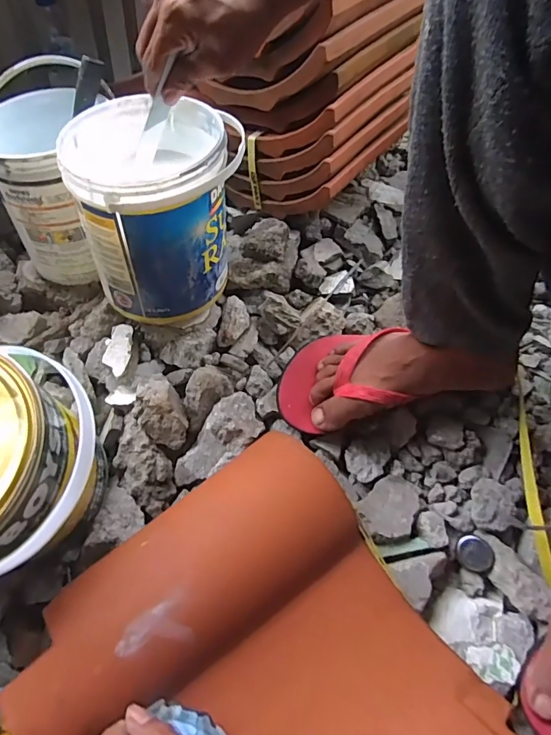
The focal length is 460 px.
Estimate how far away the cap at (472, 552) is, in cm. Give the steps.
Endpoints: (474, 534), (474, 574)
Real span: about 4.1 cm
Span in the image = 574 - 534 = 40 px
Depth = focal length * real span / span in the image = 460 * 4.1 / 40 = 47.1 cm
